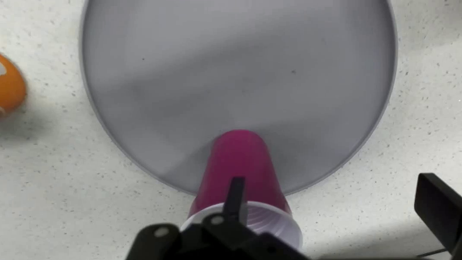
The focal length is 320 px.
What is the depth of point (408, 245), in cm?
44.8
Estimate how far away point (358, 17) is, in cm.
26.2
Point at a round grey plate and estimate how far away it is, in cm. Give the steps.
Position in the image: (203, 67)
Edges: (90, 96), (388, 96)
Size in pixels = 388 − 90 = 298 px
Physical size ≈ 26.5 cm
Depth = focal length × physical size / size in pixels = 320 × 26.5 / 298 = 28.5 cm
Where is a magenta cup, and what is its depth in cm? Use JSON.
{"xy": [239, 159], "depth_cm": 25.9}
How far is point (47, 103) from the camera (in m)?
0.280
